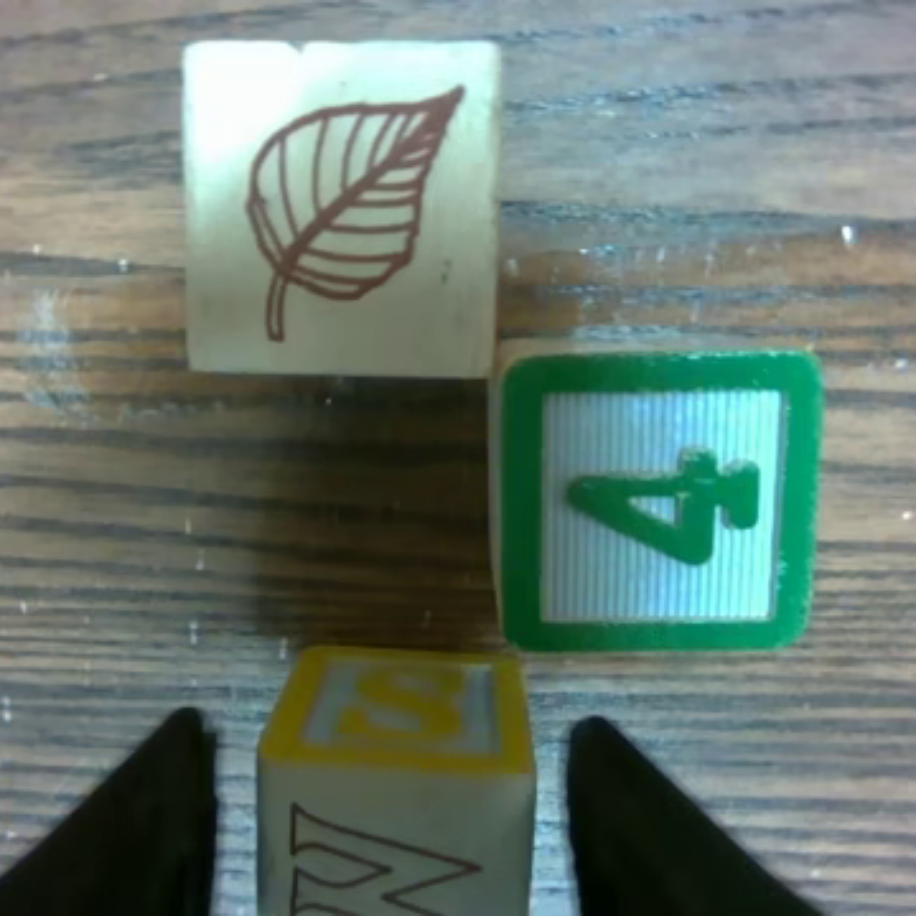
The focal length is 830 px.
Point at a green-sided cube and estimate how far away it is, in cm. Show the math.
Pixel: (660, 444)
Endpoints: (497, 501), (815, 501)
Span in pixels = 815 - 497 = 318 px
Actual span: about 3.0 cm
Depth = focal length * actual span / span in pixels = 830 * 3.0 / 318 = 7.8 cm
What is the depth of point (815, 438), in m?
0.076
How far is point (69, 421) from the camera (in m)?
0.112
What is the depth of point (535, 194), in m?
0.104
